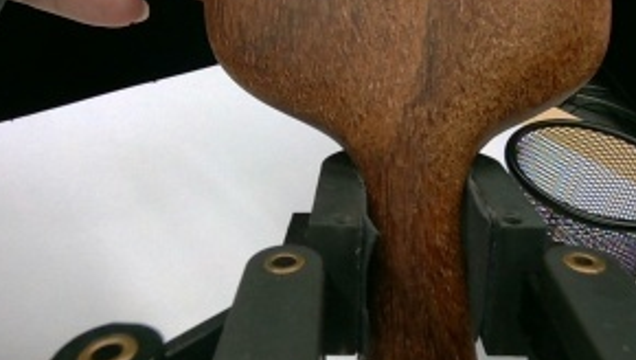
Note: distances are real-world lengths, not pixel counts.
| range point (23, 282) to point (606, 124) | 1720 mm |
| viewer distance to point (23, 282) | 303 mm |
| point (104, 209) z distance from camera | 352 mm |
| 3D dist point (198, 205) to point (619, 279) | 320 mm |
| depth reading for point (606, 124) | 1540 mm |
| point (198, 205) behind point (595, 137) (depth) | 101 mm |
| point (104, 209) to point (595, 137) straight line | 324 mm |
